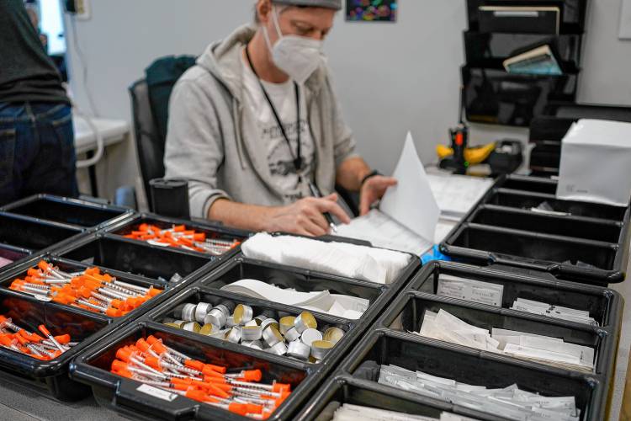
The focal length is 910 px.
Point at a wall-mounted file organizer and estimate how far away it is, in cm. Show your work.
Position in the image: (511, 94)
Edges: (463, 98), (575, 91)
Apparent size = √((575 - 463)² + (98 - 91)²) = 112 px
True size ≈ 29.9 cm
Distance from the camera = focal length · true size / apparent size = 910 · 29.9 / 112 = 242.9 cm
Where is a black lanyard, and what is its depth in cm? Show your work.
Position in the image: (278, 119)
Edges: (247, 45), (299, 175)
Apparent size = √((299 - 247)² + (175 - 45)²) = 140 px
True size ≈ 34.8 cm
Distance from the camera = focal length · true size / apparent size = 910 · 34.8 / 140 = 226.2 cm
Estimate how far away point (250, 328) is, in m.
1.356
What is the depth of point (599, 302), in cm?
141.0
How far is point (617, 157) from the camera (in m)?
1.757
